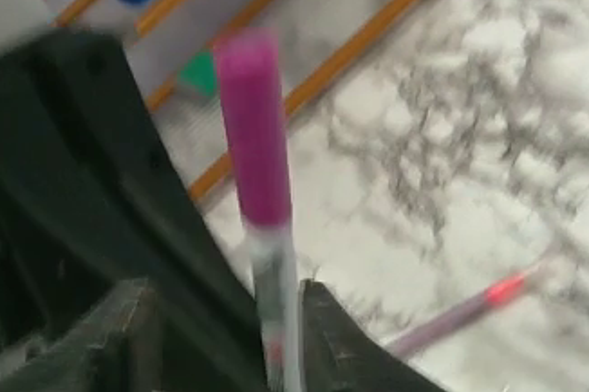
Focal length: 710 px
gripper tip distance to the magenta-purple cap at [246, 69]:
4.9 centimeters
